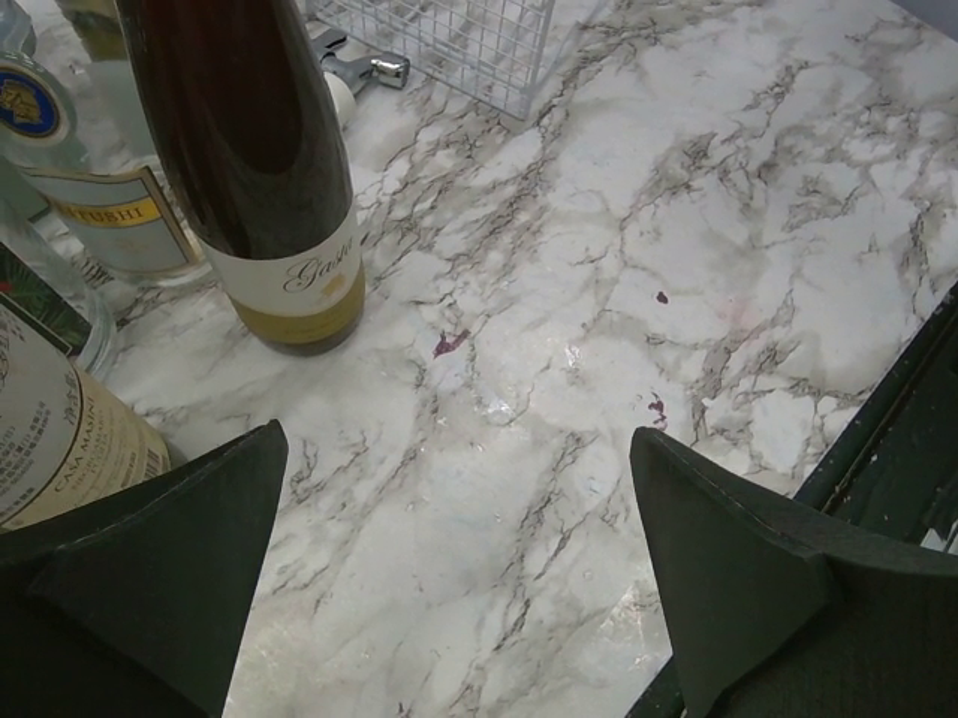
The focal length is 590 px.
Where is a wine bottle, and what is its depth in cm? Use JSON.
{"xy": [234, 93], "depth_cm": 19.3}
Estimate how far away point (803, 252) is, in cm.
42.4
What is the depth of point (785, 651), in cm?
7.4
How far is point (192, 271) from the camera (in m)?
0.347
